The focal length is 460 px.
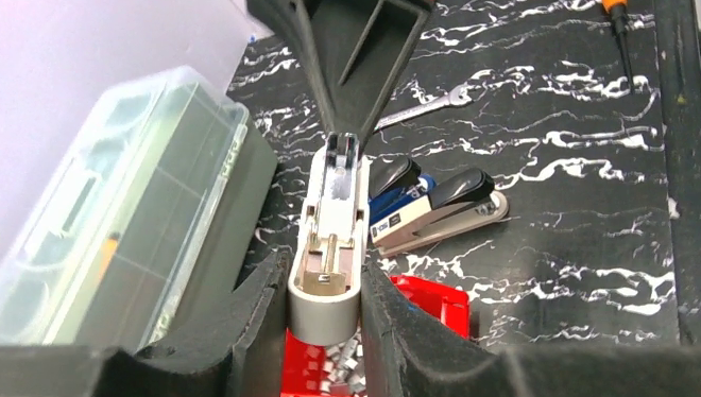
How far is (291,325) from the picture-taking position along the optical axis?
131 mm

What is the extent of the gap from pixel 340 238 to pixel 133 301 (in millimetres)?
420

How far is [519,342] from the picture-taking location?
0.429 meters

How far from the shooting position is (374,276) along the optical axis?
4.84 inches

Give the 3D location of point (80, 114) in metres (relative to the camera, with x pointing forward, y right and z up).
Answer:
(0.663, -0.401, 0.125)

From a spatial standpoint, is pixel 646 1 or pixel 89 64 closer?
pixel 646 1

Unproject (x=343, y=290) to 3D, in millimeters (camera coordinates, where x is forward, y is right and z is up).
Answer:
(133, -2, -27)

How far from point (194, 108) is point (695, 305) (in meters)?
0.555

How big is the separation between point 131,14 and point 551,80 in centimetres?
65.0

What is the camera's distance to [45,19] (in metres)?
0.629

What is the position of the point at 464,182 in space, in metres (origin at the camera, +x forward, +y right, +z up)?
(0.473, 0.115, 0.016)

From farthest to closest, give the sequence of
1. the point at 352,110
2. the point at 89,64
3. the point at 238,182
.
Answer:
the point at 89,64 → the point at 238,182 → the point at 352,110

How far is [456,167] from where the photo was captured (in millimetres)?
567

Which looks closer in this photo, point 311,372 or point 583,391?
point 583,391

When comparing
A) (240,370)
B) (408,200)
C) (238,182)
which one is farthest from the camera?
(238,182)

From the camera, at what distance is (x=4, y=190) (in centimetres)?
57.2

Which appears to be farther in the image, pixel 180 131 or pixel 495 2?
pixel 495 2

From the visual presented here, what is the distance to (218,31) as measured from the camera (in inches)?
35.91

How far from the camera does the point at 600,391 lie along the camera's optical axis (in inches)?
1.27

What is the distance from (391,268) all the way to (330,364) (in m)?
0.128

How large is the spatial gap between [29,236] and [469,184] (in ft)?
1.712

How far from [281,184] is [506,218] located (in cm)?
33.7

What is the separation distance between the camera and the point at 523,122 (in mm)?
557
